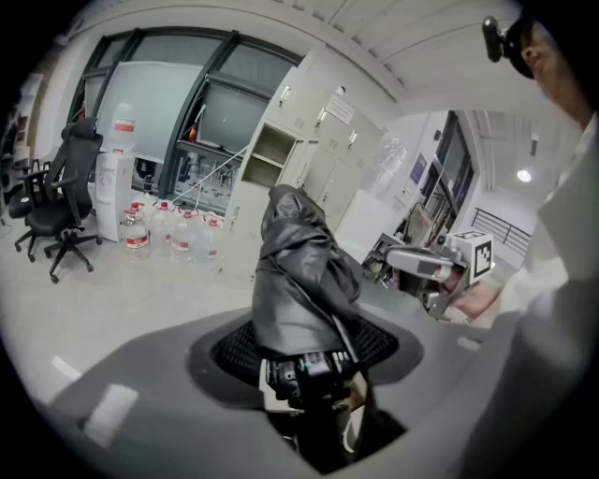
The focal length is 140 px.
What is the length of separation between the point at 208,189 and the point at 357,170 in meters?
1.998

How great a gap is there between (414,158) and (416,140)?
27.1 cm

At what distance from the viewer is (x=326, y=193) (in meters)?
1.085

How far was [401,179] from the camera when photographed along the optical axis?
5.558 feet

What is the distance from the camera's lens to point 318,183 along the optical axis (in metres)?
1.034

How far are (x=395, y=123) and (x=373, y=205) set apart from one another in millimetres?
1187

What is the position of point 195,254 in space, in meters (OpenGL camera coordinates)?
(-1.032, -0.162, -1.181)

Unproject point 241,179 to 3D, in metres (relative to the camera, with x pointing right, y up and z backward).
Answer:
(-0.407, 0.401, -0.871)

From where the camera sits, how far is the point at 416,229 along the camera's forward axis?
2.229 meters

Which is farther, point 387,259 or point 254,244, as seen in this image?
point 254,244

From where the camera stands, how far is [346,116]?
836mm

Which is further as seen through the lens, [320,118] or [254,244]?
[254,244]

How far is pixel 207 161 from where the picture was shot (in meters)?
1.487

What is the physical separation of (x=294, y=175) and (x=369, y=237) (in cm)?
97.3

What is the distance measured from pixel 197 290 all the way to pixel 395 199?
2635mm

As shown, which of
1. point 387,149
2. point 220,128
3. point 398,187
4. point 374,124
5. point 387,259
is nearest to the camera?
point 387,259

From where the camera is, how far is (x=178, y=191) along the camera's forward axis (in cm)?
144.9

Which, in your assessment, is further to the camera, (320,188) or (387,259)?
(320,188)

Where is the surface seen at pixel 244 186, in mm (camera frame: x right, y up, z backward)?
(-388, 356, -901)

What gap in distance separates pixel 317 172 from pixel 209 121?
1.513m

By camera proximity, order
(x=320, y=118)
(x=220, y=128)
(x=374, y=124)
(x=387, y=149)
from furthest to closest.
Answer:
(x=220, y=128) → (x=387, y=149) → (x=374, y=124) → (x=320, y=118)

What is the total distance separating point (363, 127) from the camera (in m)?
0.904

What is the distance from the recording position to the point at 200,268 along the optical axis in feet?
3.923
